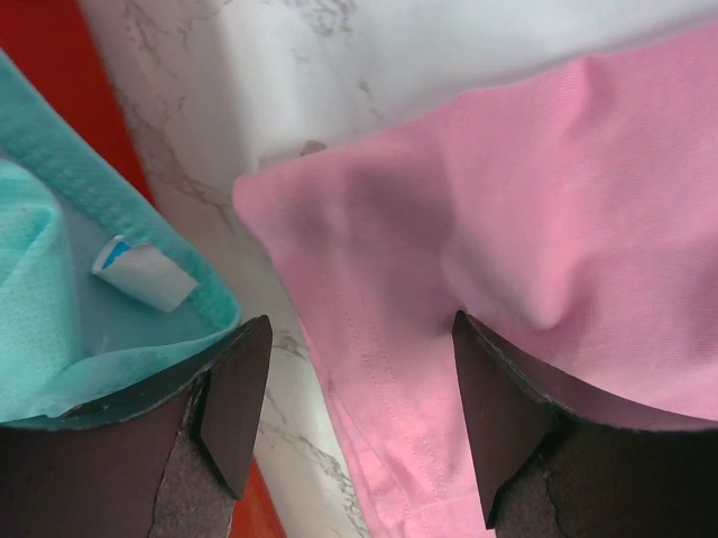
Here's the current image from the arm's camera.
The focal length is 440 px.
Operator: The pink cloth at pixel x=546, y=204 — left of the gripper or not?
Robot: No.
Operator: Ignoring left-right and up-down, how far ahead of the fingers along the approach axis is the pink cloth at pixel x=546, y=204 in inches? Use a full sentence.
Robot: The along-axis distance from the fingertips to the pink cloth at pixel x=546, y=204 works out to 0.6 inches.
